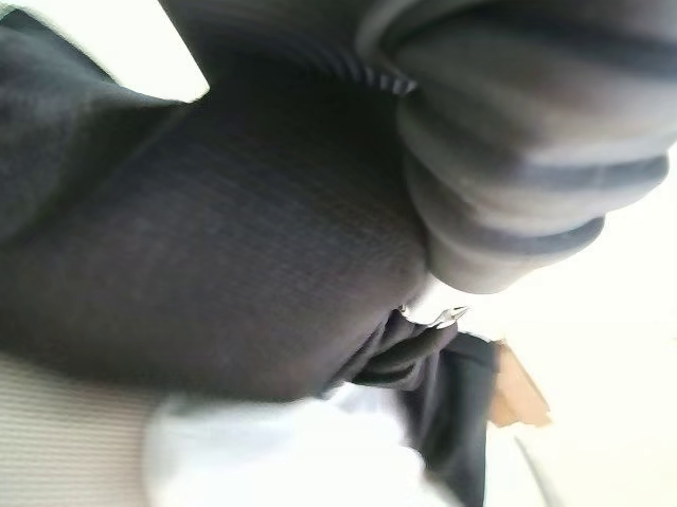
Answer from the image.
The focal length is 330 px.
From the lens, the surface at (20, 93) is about nine centimetres away.
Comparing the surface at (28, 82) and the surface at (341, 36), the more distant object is the surface at (28, 82).
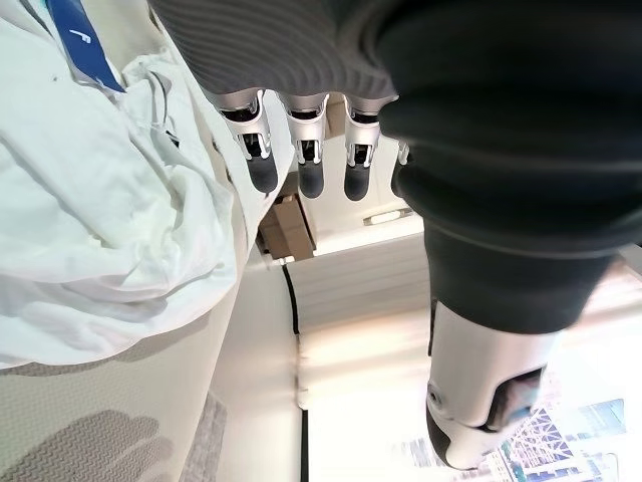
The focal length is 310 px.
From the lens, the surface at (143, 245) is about twenty-two centimetres away.
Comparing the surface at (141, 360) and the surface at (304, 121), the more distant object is the surface at (141, 360).
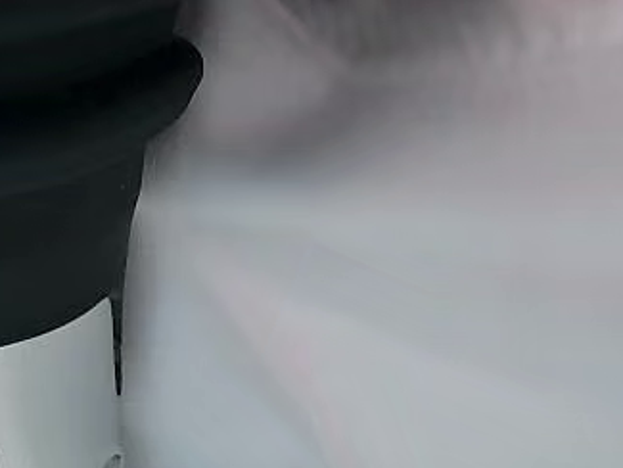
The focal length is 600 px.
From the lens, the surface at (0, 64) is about seven centimetres away.
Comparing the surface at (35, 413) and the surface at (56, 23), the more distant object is the surface at (35, 413).
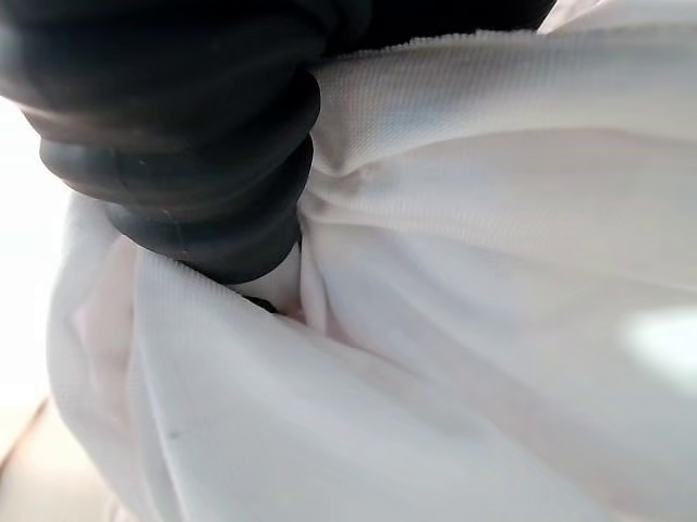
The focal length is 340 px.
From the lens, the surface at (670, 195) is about eight centimetres away.
